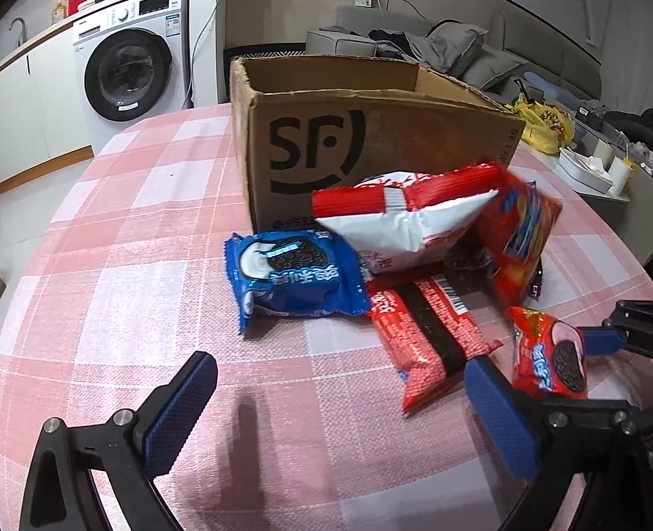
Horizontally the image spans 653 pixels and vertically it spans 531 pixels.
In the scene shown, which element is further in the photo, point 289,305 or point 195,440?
point 289,305

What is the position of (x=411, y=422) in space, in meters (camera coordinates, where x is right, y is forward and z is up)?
(0.051, 0.155, -0.094)

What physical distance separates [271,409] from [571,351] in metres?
0.170

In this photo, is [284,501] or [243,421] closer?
[284,501]

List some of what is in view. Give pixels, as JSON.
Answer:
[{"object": "cardboard box", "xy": [377, 145]}]

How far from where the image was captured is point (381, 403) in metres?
0.163

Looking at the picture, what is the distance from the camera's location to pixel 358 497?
0.123m

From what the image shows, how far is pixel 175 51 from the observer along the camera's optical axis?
4.220 feet

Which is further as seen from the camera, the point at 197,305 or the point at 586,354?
the point at 197,305

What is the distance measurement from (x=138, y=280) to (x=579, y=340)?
0.306 meters

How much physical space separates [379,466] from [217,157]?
0.369 m

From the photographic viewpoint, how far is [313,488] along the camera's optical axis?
0.126m

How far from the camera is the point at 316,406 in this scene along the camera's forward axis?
0.160 metres

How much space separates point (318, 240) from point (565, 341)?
171 millimetres

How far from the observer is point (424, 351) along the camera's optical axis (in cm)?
15.8

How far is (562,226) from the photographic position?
1.084 ft

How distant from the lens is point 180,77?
142.7cm

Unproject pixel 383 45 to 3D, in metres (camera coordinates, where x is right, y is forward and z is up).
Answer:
(0.371, 1.606, 1.514)
